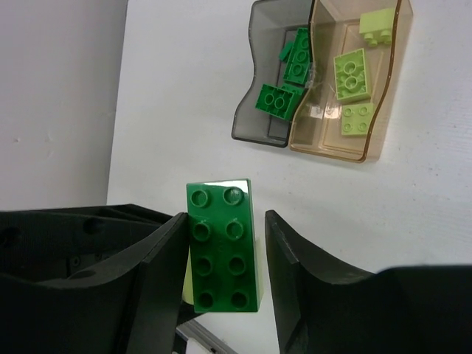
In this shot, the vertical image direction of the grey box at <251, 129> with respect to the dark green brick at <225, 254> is up.
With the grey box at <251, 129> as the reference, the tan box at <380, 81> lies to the right in the picture.
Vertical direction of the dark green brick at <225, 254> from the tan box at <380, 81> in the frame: down
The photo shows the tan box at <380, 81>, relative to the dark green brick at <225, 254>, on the right.
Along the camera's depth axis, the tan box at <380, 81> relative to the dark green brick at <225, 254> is farther.
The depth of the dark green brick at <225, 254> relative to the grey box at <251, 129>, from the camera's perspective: closer.
